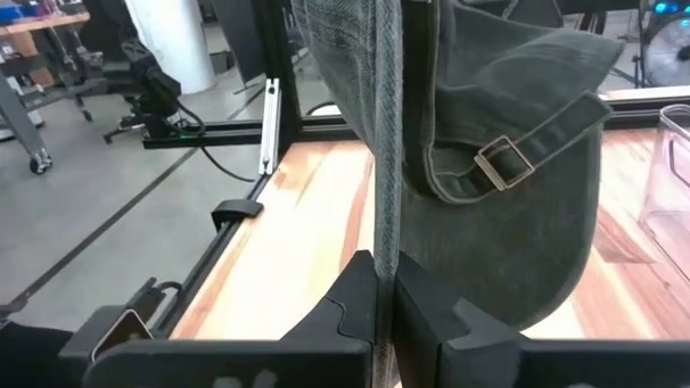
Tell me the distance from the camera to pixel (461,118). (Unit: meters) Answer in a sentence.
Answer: Relative to the camera, pixel (461,118) sits at a depth of 0.13 meters.
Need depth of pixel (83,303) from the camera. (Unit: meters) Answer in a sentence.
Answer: Pixel (83,303) lies at roughly 1.56 meters from the camera.
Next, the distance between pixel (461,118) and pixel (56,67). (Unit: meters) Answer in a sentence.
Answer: The straight-line distance between pixel (461,118) and pixel (56,67) is 4.30 meters.
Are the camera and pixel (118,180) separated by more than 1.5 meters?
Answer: Yes
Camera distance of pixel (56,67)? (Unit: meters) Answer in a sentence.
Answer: Pixel (56,67) has a depth from the camera of 3.33 meters.
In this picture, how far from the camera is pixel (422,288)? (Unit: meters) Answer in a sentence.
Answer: In camera coordinates, pixel (422,288) has a depth of 0.08 meters.
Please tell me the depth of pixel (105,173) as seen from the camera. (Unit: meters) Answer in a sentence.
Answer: The scene depth at pixel (105,173) is 2.73 meters.
